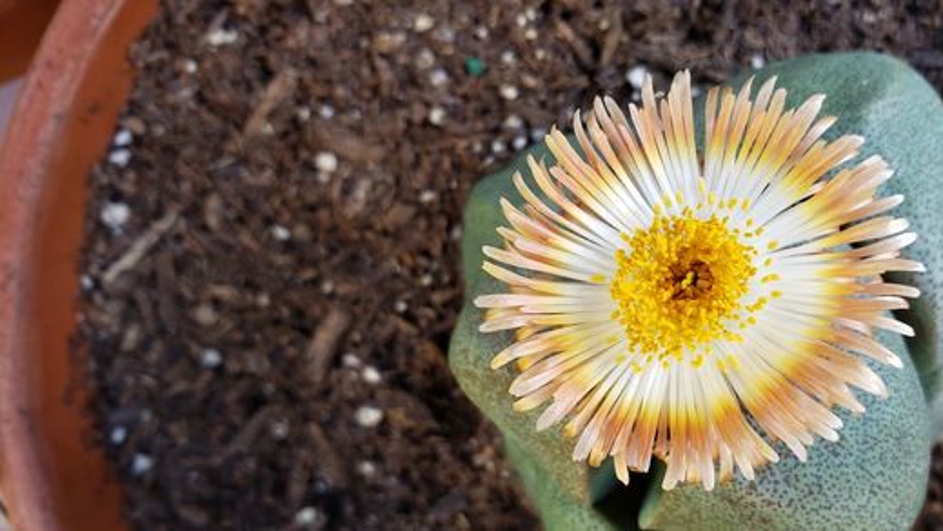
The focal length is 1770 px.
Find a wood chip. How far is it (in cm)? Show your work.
Pixel: (326, 344)
Opposite edges: (311, 382), (340, 310)
Apparent size = sqrt((340 - 311)^2 + (382 - 310)^2) = 78 px
Actual size: about 1.4 cm
Distance from the camera = focal length * actual size / apparent size = 1770 * 1.4 / 78 = 31.8 cm
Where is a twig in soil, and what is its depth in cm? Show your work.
Pixel: (140, 248)
Opposite edges: (102, 282), (177, 210)
Apparent size = sqrt((177 - 102)^2 + (282 - 210)^2) = 104 px
Actual size: about 1.8 cm
Distance from the camera = focal length * actual size / apparent size = 1770 * 1.8 / 104 = 30.6 cm
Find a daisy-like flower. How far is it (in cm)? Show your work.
Pixel: (696, 280)
Opposite edges: (493, 360), (900, 200)
Apparent size = sqrt((900 - 493)^2 + (360 - 200)^2) = 437 px
Actual size: about 5.4 cm
Distance from the camera = focal length * actual size / apparent size = 1770 * 5.4 / 437 = 21.9 cm
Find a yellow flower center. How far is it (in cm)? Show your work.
Pixel: (680, 284)
Opposite edges: (633, 350), (725, 222)
Apparent size = sqrt((725 - 633)^2 + (350 - 222)^2) = 158 px
Actual size: about 1.9 cm
Distance from the camera = focal length * actual size / apparent size = 1770 * 1.9 / 158 = 21.3 cm
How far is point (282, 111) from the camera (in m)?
0.31
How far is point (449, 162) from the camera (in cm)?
30.5
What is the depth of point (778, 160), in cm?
22.0
